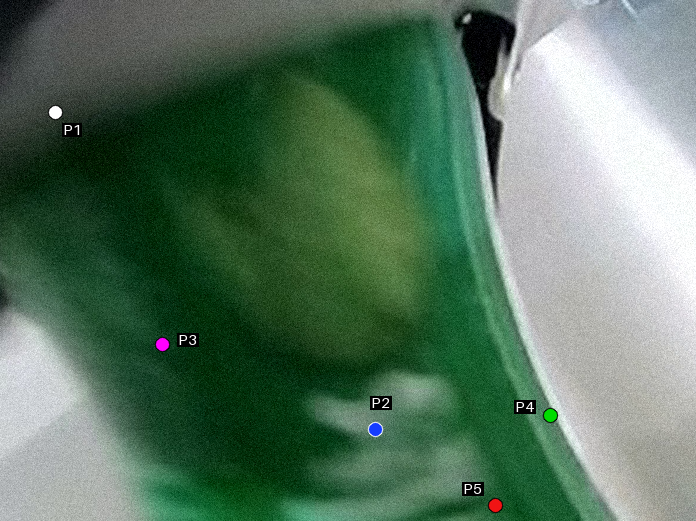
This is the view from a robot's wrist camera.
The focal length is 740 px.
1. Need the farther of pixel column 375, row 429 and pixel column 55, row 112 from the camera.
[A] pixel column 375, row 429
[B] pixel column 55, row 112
A
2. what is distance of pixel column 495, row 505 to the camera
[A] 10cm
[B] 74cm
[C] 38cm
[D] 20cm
A
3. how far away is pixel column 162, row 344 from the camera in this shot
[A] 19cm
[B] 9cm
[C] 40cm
B
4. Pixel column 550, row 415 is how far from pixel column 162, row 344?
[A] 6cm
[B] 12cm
A
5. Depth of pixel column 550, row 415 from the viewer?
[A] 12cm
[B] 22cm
A
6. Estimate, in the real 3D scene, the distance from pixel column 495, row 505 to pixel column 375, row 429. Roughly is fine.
2cm
